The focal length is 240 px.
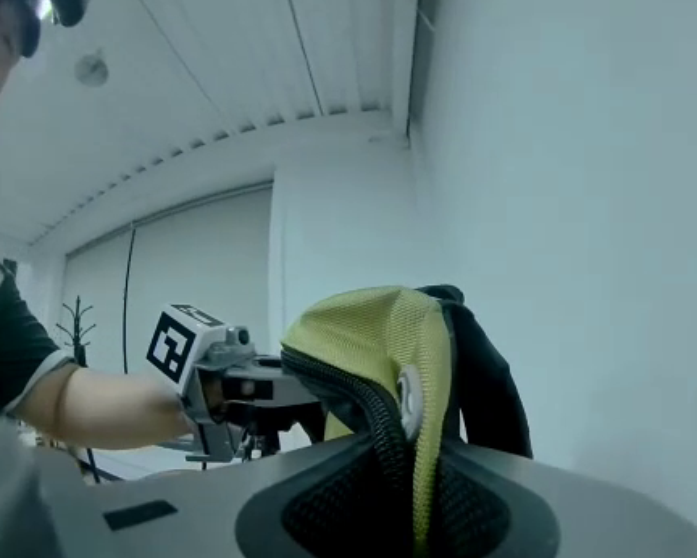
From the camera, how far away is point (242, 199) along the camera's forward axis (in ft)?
6.13

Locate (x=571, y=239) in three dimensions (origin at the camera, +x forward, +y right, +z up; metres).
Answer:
(0.291, 0.348, 0.080)

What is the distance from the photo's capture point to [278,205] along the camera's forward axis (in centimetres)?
159.3

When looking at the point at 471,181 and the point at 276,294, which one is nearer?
the point at 471,181

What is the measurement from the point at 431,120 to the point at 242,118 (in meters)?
1.26

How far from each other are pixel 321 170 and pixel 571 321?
1.62m

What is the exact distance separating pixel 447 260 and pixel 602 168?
0.78m

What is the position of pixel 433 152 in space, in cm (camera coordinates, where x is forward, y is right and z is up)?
(116.6, 40.4, 66.8)

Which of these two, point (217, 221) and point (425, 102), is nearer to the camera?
point (425, 102)

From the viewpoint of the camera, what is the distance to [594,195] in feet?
0.78

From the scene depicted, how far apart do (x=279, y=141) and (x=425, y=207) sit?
109.7cm

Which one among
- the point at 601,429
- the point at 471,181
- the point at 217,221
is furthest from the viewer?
the point at 217,221

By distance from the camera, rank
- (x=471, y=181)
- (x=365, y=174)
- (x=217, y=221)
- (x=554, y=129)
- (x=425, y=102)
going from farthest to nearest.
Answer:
(x=217, y=221) → (x=365, y=174) → (x=425, y=102) → (x=471, y=181) → (x=554, y=129)

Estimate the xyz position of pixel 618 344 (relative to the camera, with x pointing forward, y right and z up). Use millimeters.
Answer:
(186, 344, -71)

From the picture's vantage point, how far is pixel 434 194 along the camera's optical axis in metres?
1.17

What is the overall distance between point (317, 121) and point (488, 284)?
162.2 centimetres

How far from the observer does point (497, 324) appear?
54.5 centimetres

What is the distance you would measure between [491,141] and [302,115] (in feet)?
4.84

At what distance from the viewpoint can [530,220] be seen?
409mm

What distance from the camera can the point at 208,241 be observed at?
1847 millimetres

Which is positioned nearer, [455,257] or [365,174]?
[455,257]

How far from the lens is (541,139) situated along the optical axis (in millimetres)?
347

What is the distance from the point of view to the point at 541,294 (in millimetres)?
371
